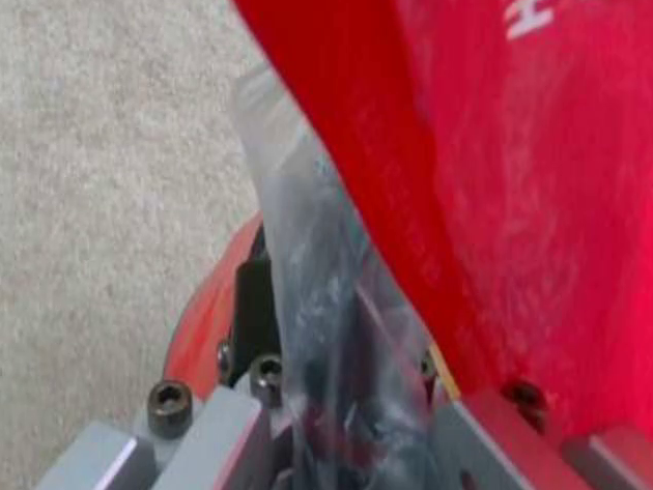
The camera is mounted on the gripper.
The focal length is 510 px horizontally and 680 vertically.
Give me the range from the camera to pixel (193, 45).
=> 573 mm, roughly.
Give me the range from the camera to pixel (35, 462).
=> 336 mm, roughly.
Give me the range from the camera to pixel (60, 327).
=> 378 mm, roughly.
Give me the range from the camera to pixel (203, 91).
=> 553 mm, roughly.
